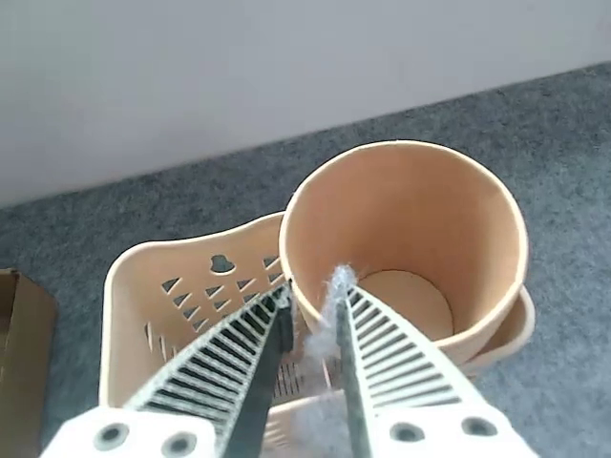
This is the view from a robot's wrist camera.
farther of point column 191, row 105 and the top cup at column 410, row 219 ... Point column 191, row 105.
